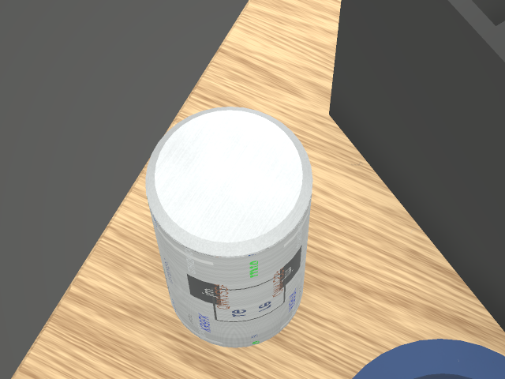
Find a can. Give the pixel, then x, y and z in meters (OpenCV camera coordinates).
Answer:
[231,223], at (-0.008, 0.013, 0.408)

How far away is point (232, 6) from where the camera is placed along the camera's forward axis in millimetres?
1527

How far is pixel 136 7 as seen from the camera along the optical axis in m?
1.528

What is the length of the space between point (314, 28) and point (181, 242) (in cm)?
22.3

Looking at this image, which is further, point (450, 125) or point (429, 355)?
point (429, 355)

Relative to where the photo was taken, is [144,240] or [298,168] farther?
[144,240]

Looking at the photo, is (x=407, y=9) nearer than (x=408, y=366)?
Yes

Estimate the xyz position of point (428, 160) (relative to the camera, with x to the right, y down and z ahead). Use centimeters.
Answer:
(8.0, -1.3, 48.7)

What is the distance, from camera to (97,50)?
58.91 inches

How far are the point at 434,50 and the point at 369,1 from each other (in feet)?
0.143

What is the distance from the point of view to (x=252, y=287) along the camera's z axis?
439 millimetres

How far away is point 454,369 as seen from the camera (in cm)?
48.3

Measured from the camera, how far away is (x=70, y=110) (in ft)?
4.771

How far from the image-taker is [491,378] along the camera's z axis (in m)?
0.480

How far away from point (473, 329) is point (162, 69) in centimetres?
102.1

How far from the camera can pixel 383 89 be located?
0.488 m

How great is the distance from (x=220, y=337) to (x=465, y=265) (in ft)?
0.404

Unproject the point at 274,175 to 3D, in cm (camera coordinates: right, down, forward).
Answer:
(0.9, -0.5, 41.7)
